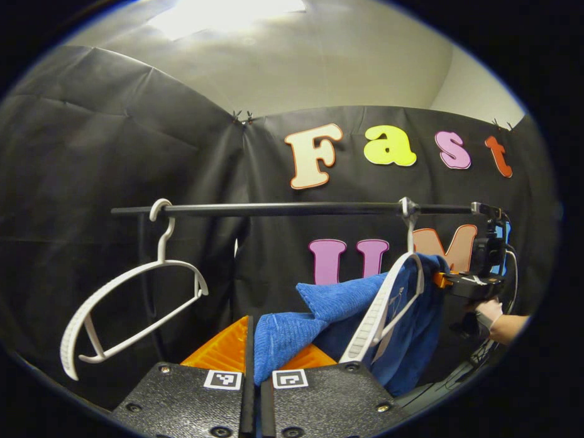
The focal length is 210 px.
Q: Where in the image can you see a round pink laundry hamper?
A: No round pink laundry hamper in view, so I can't say.
